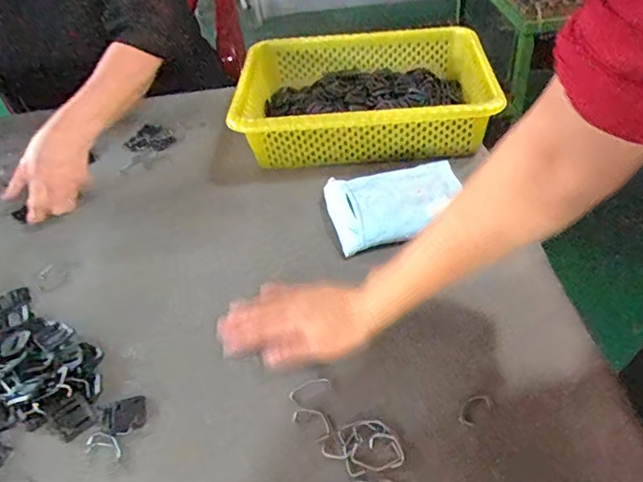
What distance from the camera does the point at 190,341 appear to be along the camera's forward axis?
507 millimetres

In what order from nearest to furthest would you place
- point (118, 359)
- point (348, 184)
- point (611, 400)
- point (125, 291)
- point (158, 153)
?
point (611, 400)
point (118, 359)
point (125, 291)
point (348, 184)
point (158, 153)

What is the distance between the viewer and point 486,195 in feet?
1.255

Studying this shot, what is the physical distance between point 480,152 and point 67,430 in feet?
1.846

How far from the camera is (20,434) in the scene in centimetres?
46.3

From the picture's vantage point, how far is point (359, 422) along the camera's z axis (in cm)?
42.5

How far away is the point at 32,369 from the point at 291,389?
248mm

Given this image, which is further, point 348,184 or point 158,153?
point 158,153

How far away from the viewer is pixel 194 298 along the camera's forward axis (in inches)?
21.40

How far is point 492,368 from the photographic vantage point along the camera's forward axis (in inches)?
17.64

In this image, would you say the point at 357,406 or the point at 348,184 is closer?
the point at 357,406

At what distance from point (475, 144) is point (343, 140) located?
0.178 meters

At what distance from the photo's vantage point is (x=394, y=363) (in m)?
0.457

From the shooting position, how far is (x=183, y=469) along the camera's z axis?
0.417m

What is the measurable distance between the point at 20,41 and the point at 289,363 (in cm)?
64.2

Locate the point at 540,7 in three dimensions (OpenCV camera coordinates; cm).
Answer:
(58.0, -61.8, 127.5)

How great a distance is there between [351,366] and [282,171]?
33.4cm

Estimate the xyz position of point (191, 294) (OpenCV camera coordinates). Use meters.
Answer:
(-0.136, 0.056, 0.547)

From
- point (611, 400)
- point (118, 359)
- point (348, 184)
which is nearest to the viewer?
point (611, 400)

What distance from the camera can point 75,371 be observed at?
0.492m

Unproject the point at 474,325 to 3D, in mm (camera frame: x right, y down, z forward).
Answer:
(152, 83, 483)

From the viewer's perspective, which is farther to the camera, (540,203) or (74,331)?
(74,331)

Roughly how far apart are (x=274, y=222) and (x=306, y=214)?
1.57 inches
